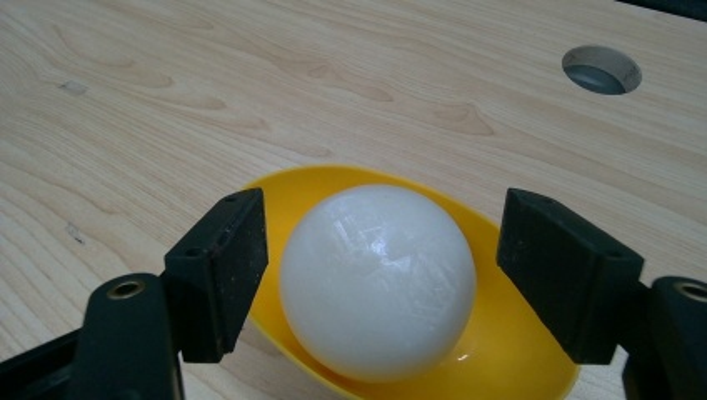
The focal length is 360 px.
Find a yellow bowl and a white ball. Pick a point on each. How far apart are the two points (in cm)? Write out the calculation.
Yellow bowl: pixel (507, 362), depth ≈ 12.3 cm
White ball: pixel (379, 274), depth ≈ 11.2 cm
Gap in the image plane ≈ 5.5 cm
Depth gap = 12.3 − 11.2 = 1.1 cm
Straight-line distance = √(gap in the image plane² + depth gap²) = √(5.5² + 1.1²) = 5.6 cm
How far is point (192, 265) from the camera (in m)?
0.07
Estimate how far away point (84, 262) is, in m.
0.19
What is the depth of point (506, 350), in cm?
12.6
